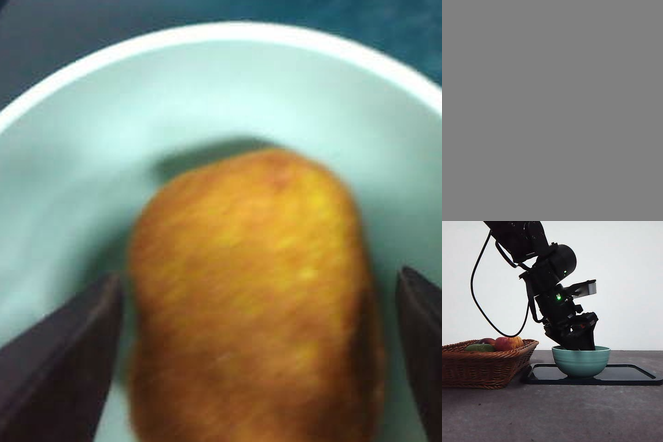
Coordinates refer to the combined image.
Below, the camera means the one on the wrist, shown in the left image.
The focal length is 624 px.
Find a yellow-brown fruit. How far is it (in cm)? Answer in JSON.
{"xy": [255, 310], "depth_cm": 12.0}
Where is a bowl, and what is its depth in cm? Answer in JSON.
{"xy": [33, 207], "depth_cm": 13.7}
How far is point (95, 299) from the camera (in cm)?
10.8
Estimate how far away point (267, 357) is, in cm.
11.7
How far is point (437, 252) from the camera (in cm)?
13.8
